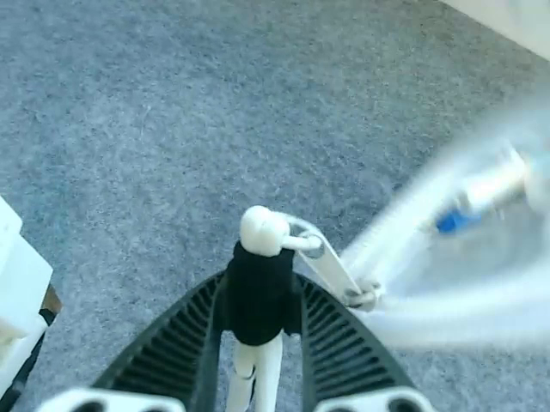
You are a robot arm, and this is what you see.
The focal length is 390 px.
Who's farther from the camera here, the surface at <196, 335> or the surface at <361, 184>?
the surface at <361, 184>

The surface at <351, 164> or the surface at <188, 49>, farther from camera?
the surface at <188, 49>

How far away from the viewer does the surface at <364, 149> sit, in centimeters?
~31 cm

The surface at <196, 335> and the surface at <361, 184>: distance, in centimeters?
~22 cm

Tell me whether the surface at <335, 339> is closer to the camera than the surface at <413, 168>.
yes

